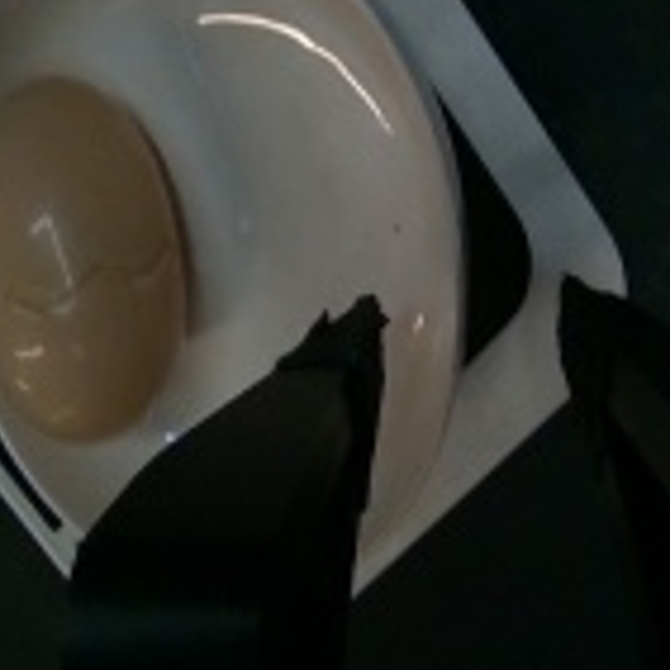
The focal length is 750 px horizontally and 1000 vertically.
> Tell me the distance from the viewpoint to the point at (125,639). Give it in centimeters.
7.6 cm
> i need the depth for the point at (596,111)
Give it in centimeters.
18.4 cm
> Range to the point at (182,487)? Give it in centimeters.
9.0 cm
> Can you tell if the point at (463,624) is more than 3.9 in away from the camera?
yes
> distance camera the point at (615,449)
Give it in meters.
0.119 m
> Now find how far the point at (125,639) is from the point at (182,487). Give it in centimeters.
1.6 cm
